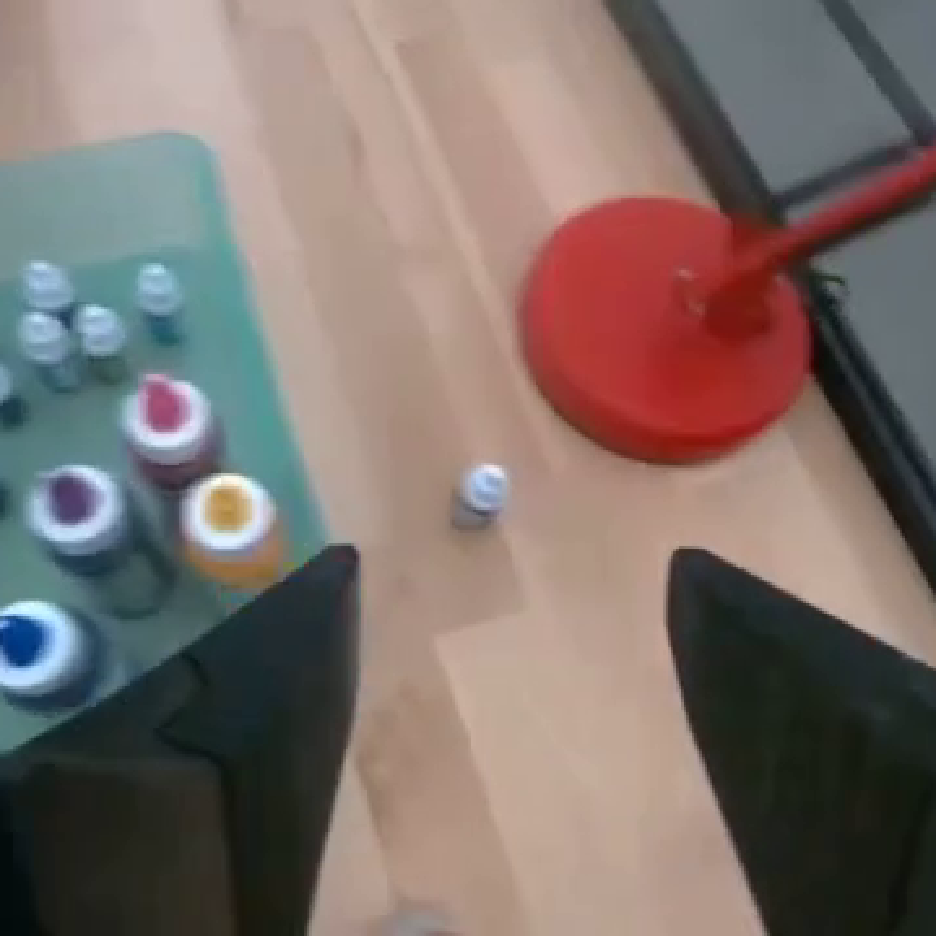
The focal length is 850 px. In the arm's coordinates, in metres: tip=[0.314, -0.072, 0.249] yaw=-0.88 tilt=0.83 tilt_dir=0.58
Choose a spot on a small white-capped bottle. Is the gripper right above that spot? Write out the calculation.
Small white-capped bottle: pixel (484, 490)
Spot straight below the gripper: (375, 802)
Gap right in the image ≈ 0.039 m
Gap up in the image ≈ 0.119 m
Image right, in the arm's axes = (cos(yaw), sin(yaw)) = (cos(-0.88), sin(-0.88)) = (0.637, -0.771)
Image up, in the arm's axes = (-sin(yaw), cos(yaw)) = (0.771, 0.637)
Move = gap right * image right + gap up * image up = 0.039 * (0.637, -0.771) + 0.119 * (0.771, 0.637) = (0.117, 0.046) m
New position = tip + move = (0.314, -0.072) + (0.117, 0.046) = (0.431, -0.026) m
Length of the move = sqrt(0.117^2 + 0.046^2) = 0.126 m
Lined up (within 0.02 m)? 0.126 >= 0.02, so no
